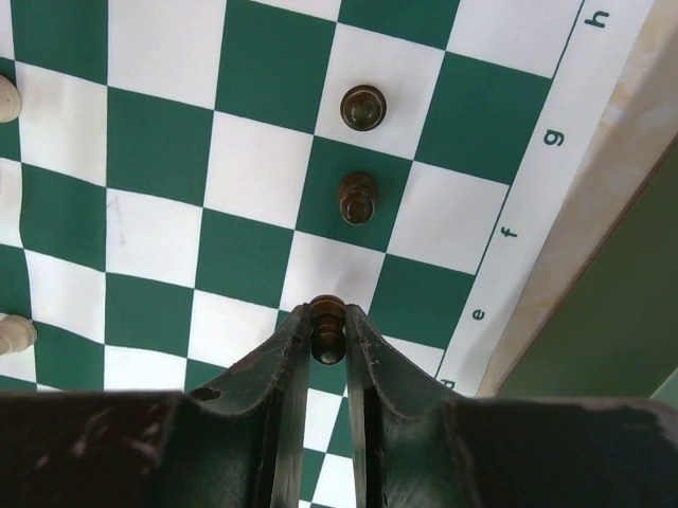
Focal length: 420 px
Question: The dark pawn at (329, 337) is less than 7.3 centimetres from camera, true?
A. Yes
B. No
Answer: B. No

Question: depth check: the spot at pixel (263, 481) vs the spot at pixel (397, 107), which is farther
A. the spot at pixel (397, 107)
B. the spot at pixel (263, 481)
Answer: A. the spot at pixel (397, 107)

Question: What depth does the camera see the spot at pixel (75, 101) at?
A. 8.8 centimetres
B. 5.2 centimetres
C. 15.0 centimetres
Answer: C. 15.0 centimetres

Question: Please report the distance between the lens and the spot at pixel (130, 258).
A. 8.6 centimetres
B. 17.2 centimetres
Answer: B. 17.2 centimetres

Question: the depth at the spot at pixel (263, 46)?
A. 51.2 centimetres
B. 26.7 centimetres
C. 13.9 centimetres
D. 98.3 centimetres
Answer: C. 13.9 centimetres

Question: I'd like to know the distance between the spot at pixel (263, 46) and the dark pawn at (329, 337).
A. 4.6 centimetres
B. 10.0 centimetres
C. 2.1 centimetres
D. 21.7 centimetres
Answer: B. 10.0 centimetres

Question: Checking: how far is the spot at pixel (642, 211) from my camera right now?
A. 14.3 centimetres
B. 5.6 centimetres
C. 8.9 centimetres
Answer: A. 14.3 centimetres

